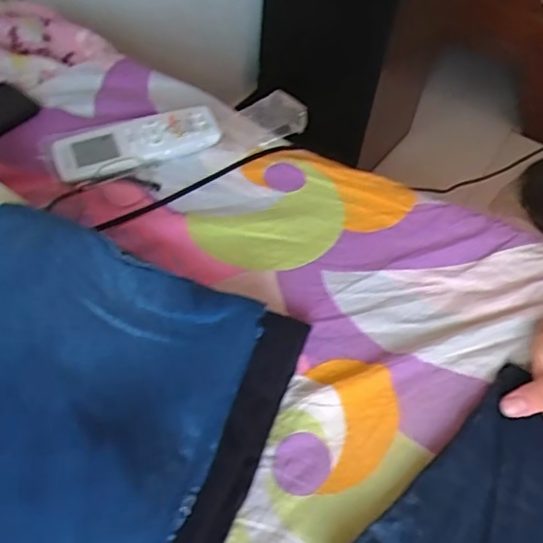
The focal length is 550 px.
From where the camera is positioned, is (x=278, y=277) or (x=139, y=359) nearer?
(x=139, y=359)

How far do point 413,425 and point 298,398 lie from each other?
0.286 ft

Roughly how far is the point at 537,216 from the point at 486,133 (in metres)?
0.310

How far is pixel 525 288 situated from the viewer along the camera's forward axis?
46.3 centimetres

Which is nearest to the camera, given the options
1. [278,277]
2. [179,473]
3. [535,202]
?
[179,473]

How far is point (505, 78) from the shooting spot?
1.447m

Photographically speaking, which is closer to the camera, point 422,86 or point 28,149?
point 28,149

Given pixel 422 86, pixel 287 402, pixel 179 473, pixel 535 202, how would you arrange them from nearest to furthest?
pixel 179 473
pixel 287 402
pixel 535 202
pixel 422 86

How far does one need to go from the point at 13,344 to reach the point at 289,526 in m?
0.221

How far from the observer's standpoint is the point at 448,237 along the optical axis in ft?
1.637

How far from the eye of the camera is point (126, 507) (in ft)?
1.048

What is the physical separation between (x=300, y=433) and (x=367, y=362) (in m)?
0.078

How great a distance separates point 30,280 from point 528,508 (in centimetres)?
37.4

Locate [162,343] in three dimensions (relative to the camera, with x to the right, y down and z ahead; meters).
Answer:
(-0.079, 0.052, 0.401)

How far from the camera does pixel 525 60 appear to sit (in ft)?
4.603

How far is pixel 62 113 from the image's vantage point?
22.30 inches

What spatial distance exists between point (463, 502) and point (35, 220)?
0.359 metres

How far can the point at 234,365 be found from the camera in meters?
0.395

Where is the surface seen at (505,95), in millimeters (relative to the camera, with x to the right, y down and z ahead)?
(620, -465, 1451)

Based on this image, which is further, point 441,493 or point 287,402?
point 287,402

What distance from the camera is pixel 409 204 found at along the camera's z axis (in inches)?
20.65

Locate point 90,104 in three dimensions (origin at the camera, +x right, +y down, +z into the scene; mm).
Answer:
(-187, -173, 567)

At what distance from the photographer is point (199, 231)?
1.625 feet
